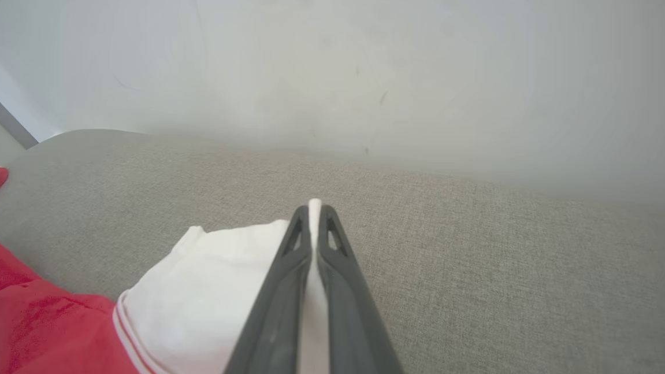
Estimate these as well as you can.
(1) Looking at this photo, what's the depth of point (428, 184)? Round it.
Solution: 19 centimetres.
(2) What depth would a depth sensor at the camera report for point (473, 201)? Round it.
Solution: 17 centimetres.
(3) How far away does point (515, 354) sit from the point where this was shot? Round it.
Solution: 12 centimetres.
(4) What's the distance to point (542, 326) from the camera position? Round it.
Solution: 13 centimetres.
